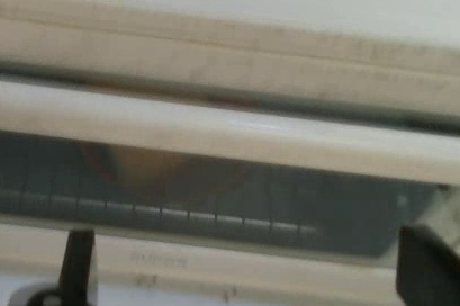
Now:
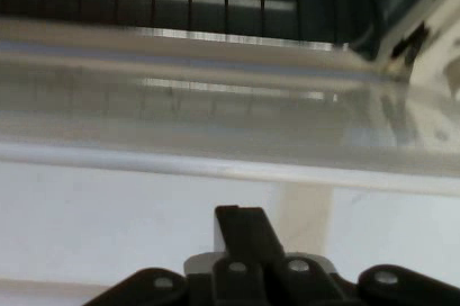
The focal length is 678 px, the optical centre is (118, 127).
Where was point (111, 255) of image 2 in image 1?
out of view
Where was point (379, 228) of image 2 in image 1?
out of view
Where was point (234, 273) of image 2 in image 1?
on the gripper
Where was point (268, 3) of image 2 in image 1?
[304, 225]
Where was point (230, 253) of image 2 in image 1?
on the gripper
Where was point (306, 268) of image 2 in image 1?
on the gripper
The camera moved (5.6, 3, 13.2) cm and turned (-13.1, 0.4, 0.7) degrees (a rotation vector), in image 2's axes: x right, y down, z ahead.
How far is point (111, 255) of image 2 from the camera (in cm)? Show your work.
In image 1: out of view, so can't triangulate
Depth ≈ 41.1 cm
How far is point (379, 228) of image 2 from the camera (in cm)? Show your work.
In image 1: out of view, so can't triangulate
Depth ≈ 43.7 cm
